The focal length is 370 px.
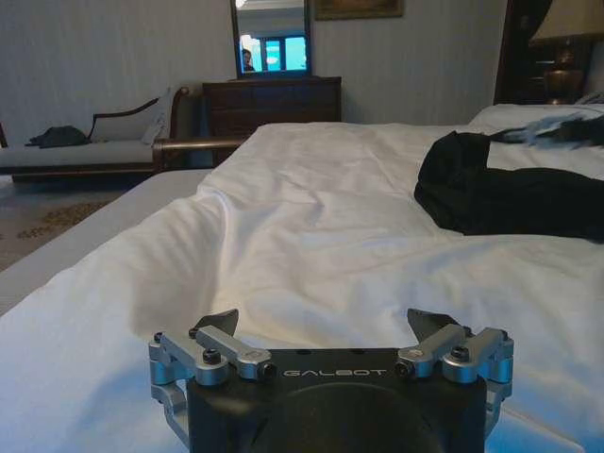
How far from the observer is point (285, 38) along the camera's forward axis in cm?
334.7

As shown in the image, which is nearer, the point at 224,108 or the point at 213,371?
the point at 213,371

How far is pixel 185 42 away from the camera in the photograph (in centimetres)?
335.3

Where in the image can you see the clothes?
(510,192)

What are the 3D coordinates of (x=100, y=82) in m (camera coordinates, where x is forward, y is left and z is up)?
(3.450, 1.899, 1.395)

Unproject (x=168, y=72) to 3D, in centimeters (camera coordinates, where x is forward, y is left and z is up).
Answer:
(343.5, 125.6, 148.1)

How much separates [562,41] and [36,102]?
4.29 meters

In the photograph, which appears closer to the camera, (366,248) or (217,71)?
(366,248)

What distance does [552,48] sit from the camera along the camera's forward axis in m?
2.43

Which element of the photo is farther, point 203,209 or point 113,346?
point 203,209

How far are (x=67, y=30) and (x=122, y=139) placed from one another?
1021mm

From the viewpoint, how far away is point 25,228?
8.011ft

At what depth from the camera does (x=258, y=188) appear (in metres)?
0.68

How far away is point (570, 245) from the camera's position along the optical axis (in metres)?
0.41

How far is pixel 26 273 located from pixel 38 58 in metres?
3.57

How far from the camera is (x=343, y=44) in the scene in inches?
133.92

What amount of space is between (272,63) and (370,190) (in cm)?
315.8

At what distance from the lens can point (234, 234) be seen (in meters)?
0.50
